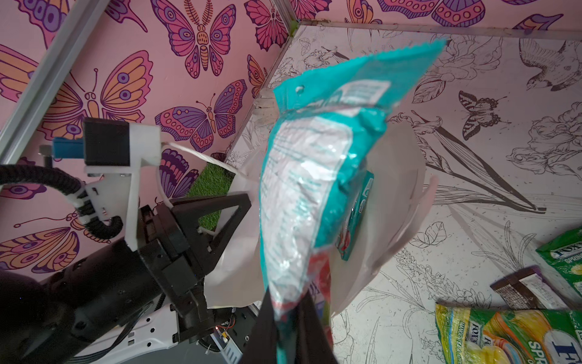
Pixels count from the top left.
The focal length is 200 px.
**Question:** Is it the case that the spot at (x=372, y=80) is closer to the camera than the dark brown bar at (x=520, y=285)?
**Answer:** Yes.

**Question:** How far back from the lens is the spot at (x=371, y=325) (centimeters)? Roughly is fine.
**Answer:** 37

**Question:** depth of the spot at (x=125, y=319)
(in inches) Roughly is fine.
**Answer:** 6

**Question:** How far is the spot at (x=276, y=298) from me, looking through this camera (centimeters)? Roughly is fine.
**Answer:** 7

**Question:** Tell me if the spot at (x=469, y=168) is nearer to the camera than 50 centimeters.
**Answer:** Yes.

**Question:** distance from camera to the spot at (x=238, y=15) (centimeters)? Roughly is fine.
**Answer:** 57

